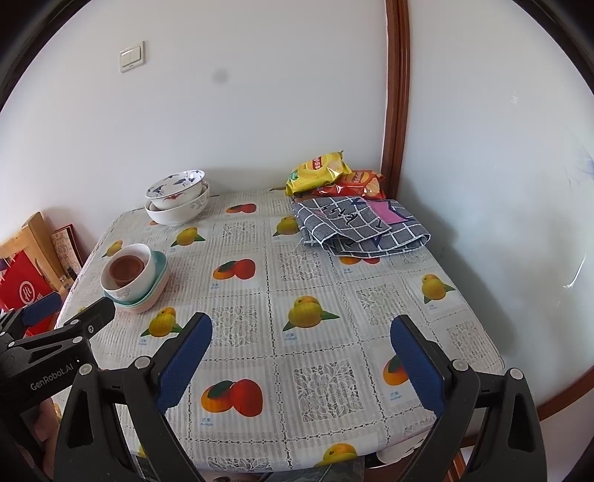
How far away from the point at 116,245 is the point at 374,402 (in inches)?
27.29

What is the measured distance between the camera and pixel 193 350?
87 millimetres

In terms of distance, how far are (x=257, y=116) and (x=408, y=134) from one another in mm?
477

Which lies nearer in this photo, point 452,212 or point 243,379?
point 243,379

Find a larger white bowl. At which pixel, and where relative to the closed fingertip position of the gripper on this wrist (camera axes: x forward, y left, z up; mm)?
(178, 211), offset (367, 303, 138)

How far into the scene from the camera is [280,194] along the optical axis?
669mm

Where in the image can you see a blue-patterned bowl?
[176,187]

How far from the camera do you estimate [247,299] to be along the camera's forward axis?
0.37 metres

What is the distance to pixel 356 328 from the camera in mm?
326

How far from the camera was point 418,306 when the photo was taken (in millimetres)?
351

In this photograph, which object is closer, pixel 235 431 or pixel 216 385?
pixel 235 431

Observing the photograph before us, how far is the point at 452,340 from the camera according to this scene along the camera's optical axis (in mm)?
291

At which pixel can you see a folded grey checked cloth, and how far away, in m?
(360, 226), 0.484 m

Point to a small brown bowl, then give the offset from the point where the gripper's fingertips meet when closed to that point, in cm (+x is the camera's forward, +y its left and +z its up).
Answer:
(127, 270), offset (21.1, 33.2, 0.2)

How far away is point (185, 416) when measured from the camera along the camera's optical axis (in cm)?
21.4

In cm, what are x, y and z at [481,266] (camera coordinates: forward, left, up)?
(42.7, -43.5, -3.3)

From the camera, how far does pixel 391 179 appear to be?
73.6 centimetres

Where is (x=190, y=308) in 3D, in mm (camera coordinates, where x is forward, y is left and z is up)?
(354, 192, -96)

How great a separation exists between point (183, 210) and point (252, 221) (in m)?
0.18

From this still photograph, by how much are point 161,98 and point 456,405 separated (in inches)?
31.74

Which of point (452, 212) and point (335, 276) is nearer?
point (335, 276)

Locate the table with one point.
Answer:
(315, 281)
